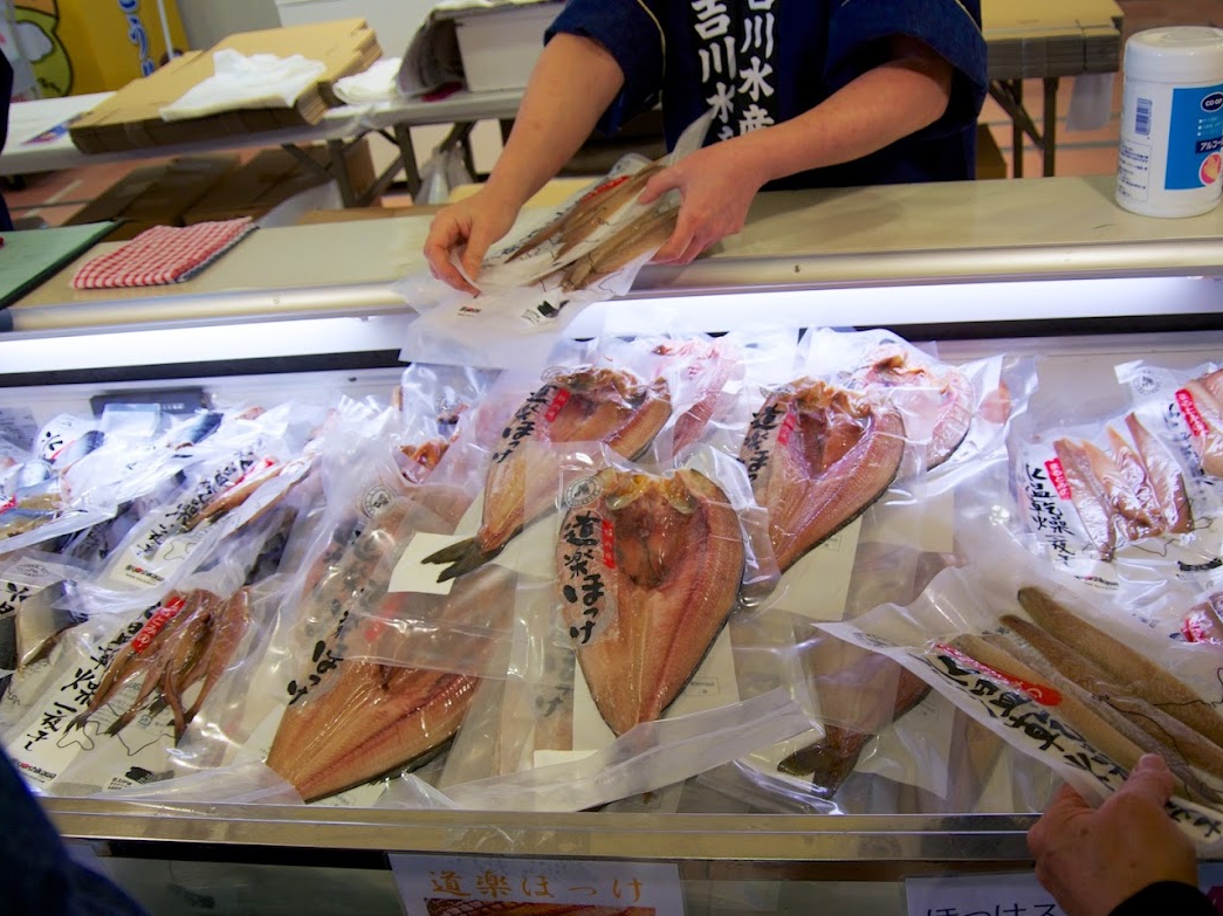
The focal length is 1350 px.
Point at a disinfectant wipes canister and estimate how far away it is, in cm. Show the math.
Pixel: (1175, 119)
Opposite edges: (1161, 217), (1188, 28)
Size in pixels = sqrt((1188 - 1161)**2 + (217 - 28)**2) = 191 px
True size ~ 20.2 cm
Depth = focal length * true size / size in pixels = 1350 * 20.2 / 191 = 142.8 cm
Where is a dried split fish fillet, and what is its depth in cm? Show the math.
Pixel: (646, 586)
Opposite edges: (622, 734), (671, 474)
Size in pixels = sqrt((671 - 622)**2 + (734 - 474)**2) = 265 px
True size ~ 25.5 cm
Depth = focal length * true size / size in pixels = 1350 * 25.5 / 265 = 129.9 cm
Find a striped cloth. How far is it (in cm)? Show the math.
Pixel: (162, 255)
Opposite edges: (70, 283), (255, 226)
Size in pixels = sqrt((255 - 70)**2 + (283 - 226)**2) = 194 px
True size ~ 24.4 cm
Depth = focal length * true size / size in pixels = 1350 * 24.4 / 194 = 169.8 cm
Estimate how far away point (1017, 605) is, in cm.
127.9
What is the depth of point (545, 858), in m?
1.10
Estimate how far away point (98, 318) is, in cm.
160.3
